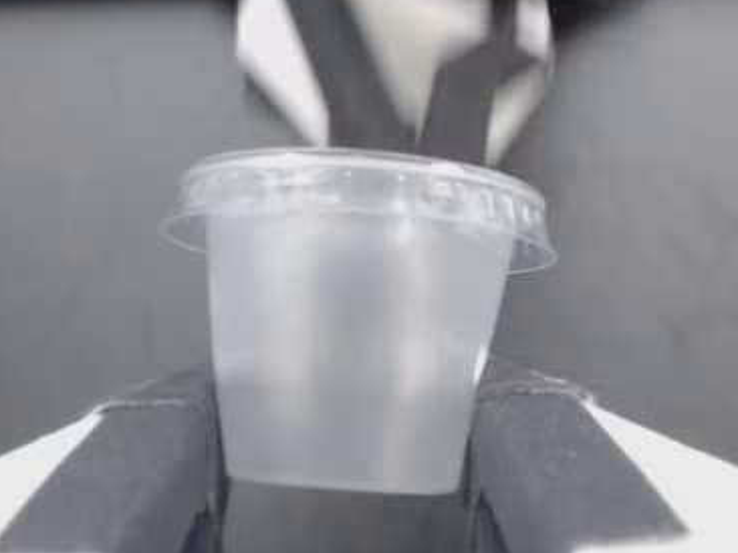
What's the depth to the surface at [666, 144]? 45.8 cm
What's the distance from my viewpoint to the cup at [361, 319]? 11.5 cm
